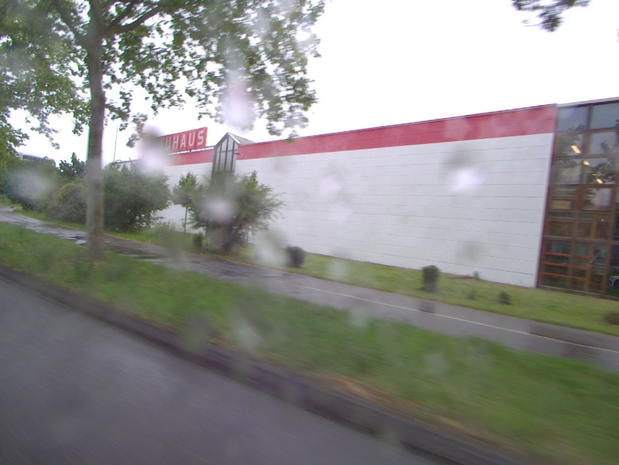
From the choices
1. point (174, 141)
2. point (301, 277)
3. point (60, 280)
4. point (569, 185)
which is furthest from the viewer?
point (174, 141)

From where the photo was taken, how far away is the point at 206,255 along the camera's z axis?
16657 mm

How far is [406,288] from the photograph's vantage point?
42.2 feet

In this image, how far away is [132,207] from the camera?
2358 cm

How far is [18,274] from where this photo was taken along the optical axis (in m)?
7.93

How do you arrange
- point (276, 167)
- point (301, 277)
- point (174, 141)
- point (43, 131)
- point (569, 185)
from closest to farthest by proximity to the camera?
point (301, 277) < point (569, 185) < point (43, 131) < point (276, 167) < point (174, 141)

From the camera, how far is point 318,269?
16.1 meters

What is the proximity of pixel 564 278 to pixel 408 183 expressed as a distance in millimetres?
9900

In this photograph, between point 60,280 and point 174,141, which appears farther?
point 174,141

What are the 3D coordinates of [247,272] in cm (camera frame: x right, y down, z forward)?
(-215, 132, 1319)

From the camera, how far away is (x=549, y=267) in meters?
19.6

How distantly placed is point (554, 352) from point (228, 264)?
36.6 ft

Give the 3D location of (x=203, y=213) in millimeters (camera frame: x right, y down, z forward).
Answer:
(-5220, -873, 18870)

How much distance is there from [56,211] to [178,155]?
18.2 meters

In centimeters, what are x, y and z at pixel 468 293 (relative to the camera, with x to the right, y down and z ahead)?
(544, 202, 1294)

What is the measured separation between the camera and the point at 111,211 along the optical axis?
80.1 feet

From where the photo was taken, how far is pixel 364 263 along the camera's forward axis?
24614 millimetres

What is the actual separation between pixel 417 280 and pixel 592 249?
9.02m

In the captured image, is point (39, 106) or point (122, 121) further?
point (39, 106)

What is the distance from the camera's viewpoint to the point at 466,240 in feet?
70.2

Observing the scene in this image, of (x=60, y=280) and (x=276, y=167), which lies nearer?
(x=60, y=280)

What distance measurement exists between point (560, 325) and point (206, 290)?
8547 millimetres

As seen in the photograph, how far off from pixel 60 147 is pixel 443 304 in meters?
20.7
